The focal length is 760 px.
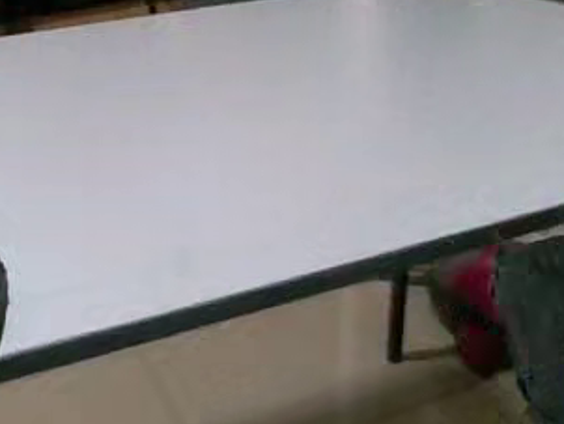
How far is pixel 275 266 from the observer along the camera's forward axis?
389 millimetres

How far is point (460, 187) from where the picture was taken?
1.565ft

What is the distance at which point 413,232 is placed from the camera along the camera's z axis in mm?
424

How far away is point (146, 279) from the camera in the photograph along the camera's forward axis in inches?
14.97

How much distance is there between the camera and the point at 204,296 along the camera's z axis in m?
0.36

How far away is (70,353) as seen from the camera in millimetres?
341

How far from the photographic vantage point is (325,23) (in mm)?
870
